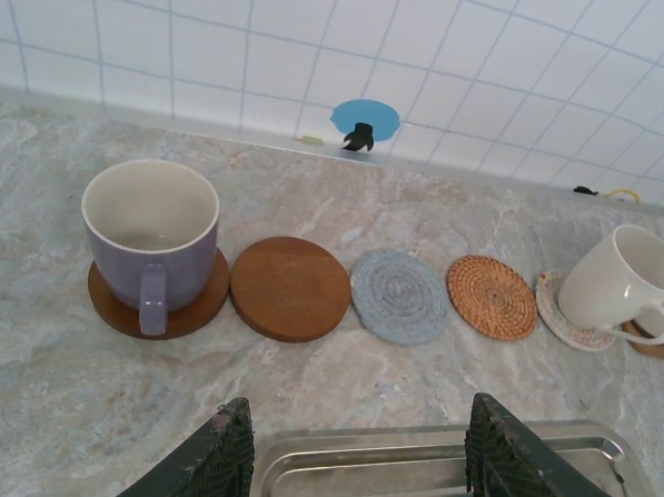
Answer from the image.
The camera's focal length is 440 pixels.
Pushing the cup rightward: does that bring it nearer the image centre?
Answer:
yes
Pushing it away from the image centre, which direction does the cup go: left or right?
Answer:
left
